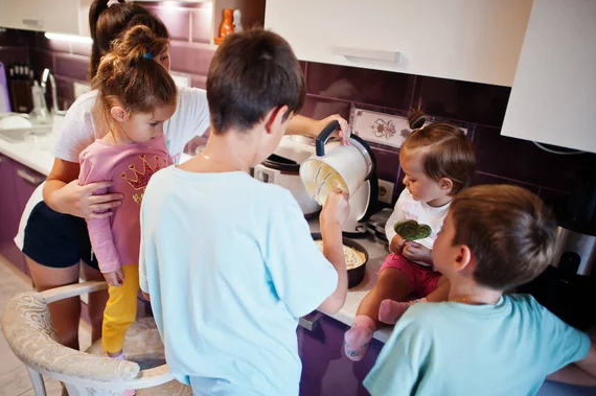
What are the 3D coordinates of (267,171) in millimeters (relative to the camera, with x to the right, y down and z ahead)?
(-105, -89, 1482)

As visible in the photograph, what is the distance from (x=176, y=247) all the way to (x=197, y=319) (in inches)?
5.5

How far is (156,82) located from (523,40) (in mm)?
838

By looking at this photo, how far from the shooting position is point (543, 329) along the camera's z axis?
0.84m

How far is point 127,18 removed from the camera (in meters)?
1.24

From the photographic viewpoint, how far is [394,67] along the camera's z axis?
1.15 meters

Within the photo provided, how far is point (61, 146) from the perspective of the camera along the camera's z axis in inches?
48.2

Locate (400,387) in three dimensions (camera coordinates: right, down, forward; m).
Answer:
(0.20, 0.36, 0.83)

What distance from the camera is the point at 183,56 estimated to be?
2.12 m

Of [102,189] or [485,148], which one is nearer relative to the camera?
[102,189]

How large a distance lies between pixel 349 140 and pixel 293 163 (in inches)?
14.7

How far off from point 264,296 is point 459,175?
63 centimetres

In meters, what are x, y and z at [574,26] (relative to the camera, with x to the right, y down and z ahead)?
(0.55, -0.34, 0.87)

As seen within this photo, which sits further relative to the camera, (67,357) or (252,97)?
(67,357)

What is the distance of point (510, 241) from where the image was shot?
0.75m

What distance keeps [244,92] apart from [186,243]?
28 cm

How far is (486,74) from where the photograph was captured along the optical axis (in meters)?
1.02

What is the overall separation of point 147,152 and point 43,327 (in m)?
0.49

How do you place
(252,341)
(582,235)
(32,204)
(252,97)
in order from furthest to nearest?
(32,204) → (582,235) → (252,341) → (252,97)

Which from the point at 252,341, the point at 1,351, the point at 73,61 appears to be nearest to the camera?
the point at 252,341

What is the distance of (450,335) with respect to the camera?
80cm

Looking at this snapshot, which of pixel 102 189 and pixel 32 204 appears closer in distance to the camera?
pixel 102 189

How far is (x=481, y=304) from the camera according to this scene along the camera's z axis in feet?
2.73
